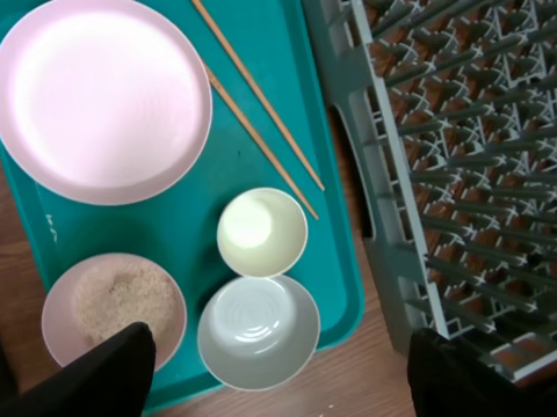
Prompt: If you cut the photo in half but wanted to keep the rice, which half would you throw away, left or right?
a) left
b) right
Response: b

Prompt: Suppose a check flags an error unless the rice sits right of the gripper from the camera's view. Would the check pass?
a) no
b) yes
Response: a

